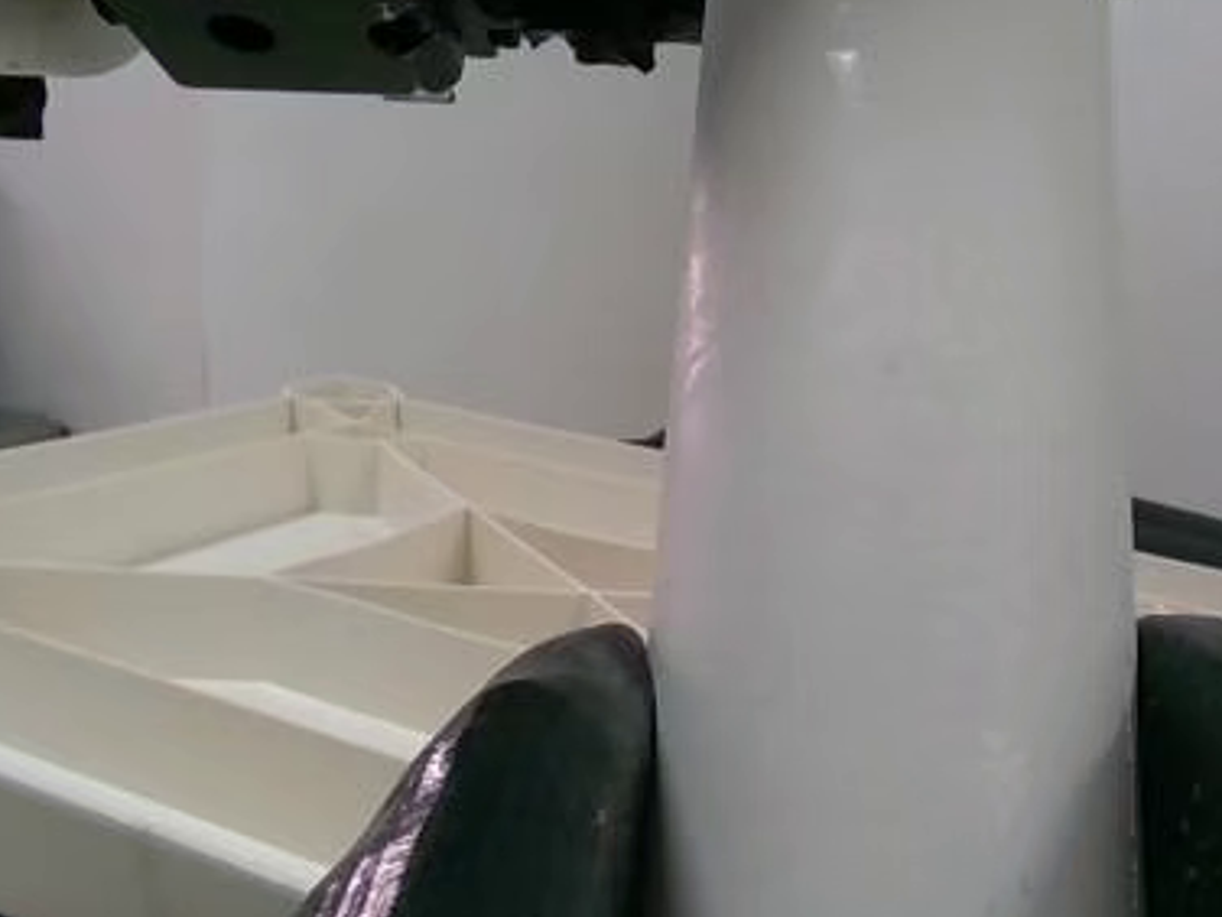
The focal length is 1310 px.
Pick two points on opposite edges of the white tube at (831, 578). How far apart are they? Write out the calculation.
Physical size ≈ 3.1 cm
Endpoints: (662, 583), (1127, 570)
Size in pixels = √((1127 - 662)² + (583 - 570)²) = 465 px
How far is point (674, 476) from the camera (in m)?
0.092
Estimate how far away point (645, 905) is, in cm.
8.1
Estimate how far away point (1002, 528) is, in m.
0.082
